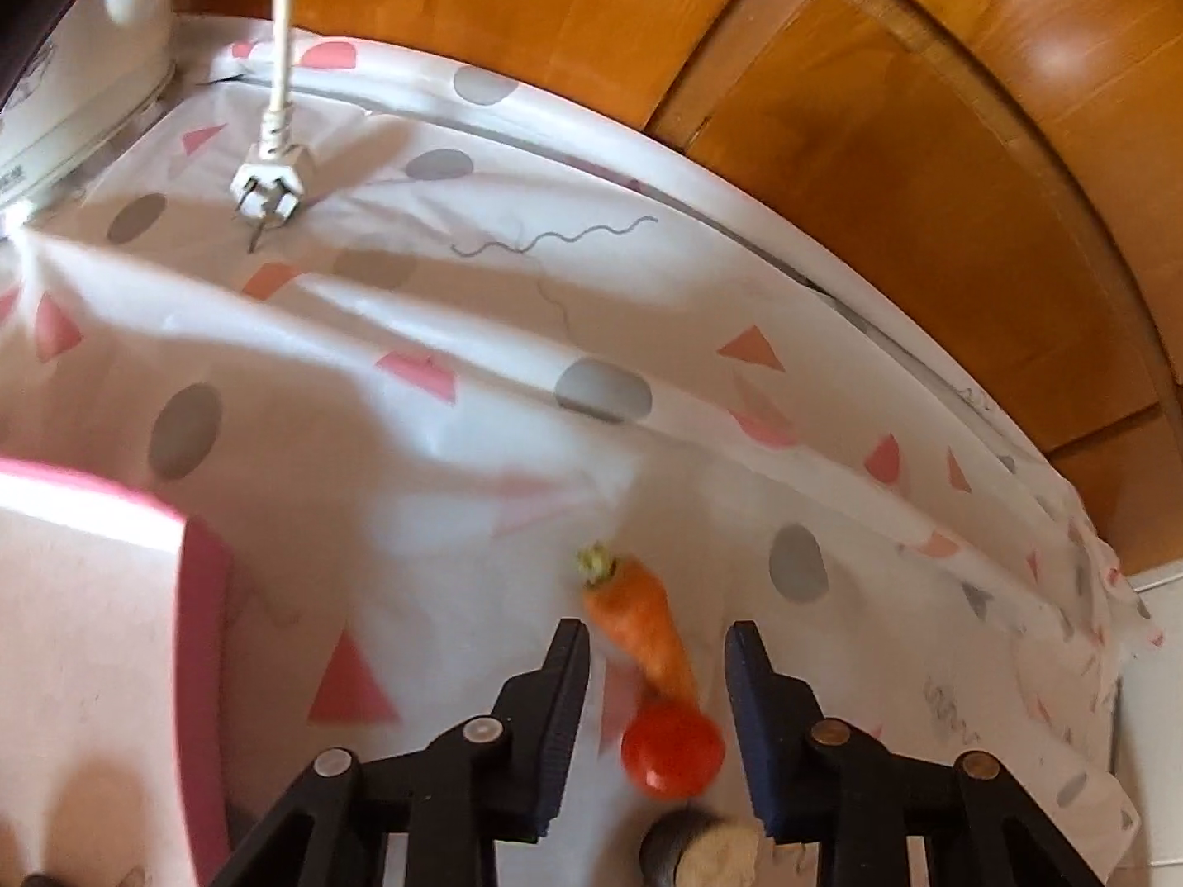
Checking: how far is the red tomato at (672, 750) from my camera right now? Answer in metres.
The red tomato at (672, 750) appears at a camera distance of 0.127 m.

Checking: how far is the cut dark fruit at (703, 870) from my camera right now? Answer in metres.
The cut dark fruit at (703, 870) appears at a camera distance of 0.116 m.

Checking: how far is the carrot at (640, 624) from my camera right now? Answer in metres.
The carrot at (640, 624) appears at a camera distance of 0.139 m.

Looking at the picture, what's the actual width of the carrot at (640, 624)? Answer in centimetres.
The width of the carrot at (640, 624) is 2.0 cm.

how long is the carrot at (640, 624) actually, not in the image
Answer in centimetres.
Measured along its longest side, the carrot at (640, 624) is about 5.0 cm.

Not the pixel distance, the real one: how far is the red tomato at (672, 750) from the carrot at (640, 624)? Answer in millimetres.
From the red tomato at (672, 750) to the carrot at (640, 624) it is 37 mm.

